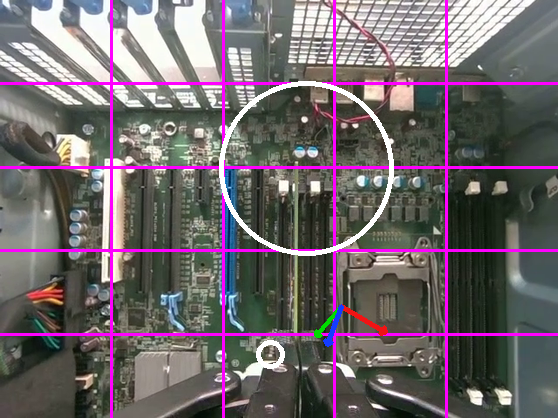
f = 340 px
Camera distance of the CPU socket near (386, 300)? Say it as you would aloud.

Ten inches

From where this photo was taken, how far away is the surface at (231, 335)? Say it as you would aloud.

Ten inches

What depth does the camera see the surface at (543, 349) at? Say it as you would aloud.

Nine inches

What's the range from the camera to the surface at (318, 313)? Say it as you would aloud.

Ten inches

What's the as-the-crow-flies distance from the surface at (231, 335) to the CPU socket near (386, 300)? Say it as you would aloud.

Five inches

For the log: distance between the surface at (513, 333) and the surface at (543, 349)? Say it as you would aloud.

One inch

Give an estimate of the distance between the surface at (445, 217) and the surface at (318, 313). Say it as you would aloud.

Five inches

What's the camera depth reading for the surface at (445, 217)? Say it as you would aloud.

Ten inches

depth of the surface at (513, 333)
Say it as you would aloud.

Ten inches

